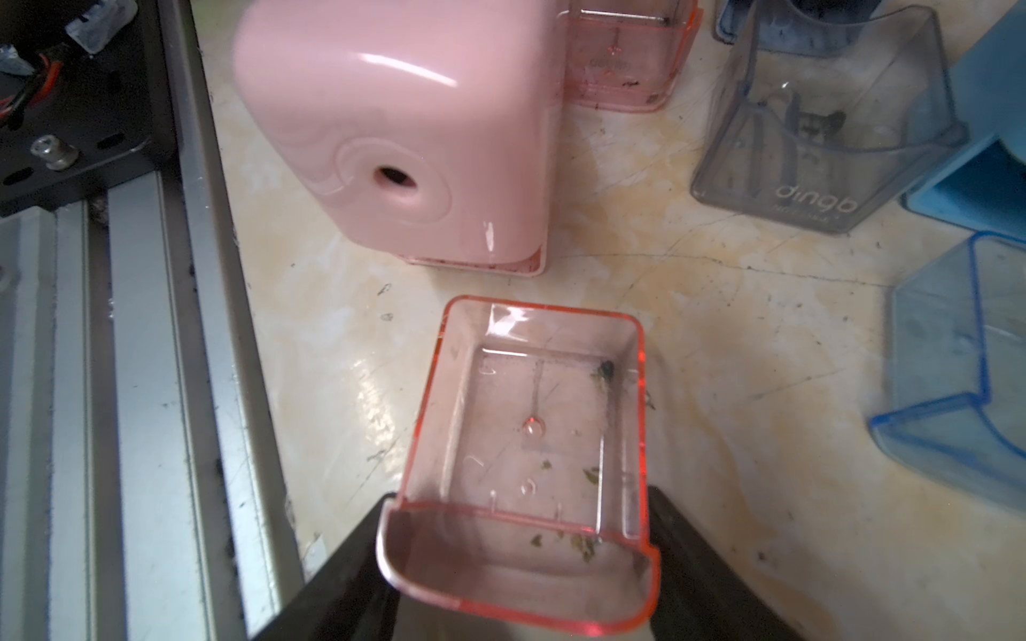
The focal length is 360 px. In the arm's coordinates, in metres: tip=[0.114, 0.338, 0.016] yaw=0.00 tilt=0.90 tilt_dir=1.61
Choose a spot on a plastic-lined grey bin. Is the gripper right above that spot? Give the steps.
Plastic-lined grey bin: pixel (831, 121)
Spot straight below the gripper: (520, 518)
Offset right in the picture ≈ 0.124 m
Offset up in the picture ≈ 0.133 m
Picture right, in the arm's axes = (cos(yaw), sin(yaw)) = (cos(0.00), sin(0.00)) = (1.000, 0.000)
Picture up, in the arm's axes = (-sin(yaw), cos(yaw)) = (0.000, 1.000)
Move = offset right · picture right + offset up · picture up = 0.124 · (1.000, 0.000) + 0.133 · (0.000, 1.000) = (0.124, 0.133) m
New position = tip + move = (0.114, 0.338) + (0.124, 0.133) = (0.238, 0.471) m
Distance to move = √(0.124² + 0.133²) = 0.182 m
Lined up (within 0.02 m)? 0.182 ≥ 0.02, so no
